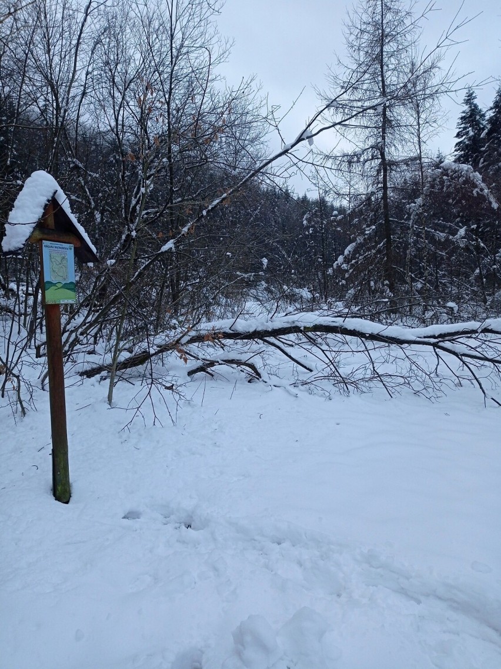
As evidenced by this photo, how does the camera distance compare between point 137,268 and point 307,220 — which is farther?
point 307,220

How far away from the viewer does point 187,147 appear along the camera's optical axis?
20.1 feet

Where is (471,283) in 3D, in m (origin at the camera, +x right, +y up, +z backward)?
(8.07, 1.85, -13.63)

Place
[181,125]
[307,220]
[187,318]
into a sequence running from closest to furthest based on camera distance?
1. [187,318]
2. [181,125]
3. [307,220]

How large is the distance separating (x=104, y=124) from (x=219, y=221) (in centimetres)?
377

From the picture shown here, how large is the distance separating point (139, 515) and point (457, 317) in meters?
6.60

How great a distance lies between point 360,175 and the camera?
11.8 m

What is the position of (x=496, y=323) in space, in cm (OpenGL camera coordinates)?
(316, 14, -481)

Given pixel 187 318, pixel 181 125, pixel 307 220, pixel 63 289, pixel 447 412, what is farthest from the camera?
pixel 307 220

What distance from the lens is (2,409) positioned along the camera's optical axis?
15.4ft

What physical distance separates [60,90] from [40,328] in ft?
16.6

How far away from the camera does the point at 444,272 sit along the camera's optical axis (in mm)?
15266

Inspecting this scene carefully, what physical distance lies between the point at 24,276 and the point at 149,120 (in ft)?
13.4

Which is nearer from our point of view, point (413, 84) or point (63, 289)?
point (63, 289)

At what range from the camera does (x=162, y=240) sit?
764cm

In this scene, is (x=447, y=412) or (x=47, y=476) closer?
(x=47, y=476)

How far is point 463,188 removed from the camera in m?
14.1

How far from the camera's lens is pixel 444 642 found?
5.68ft

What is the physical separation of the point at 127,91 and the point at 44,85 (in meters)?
1.78

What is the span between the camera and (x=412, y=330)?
16.9 feet

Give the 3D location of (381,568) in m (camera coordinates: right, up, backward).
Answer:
(0.76, -1.35, -2.15)

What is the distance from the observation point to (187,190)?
854 centimetres

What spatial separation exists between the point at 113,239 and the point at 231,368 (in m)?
4.25
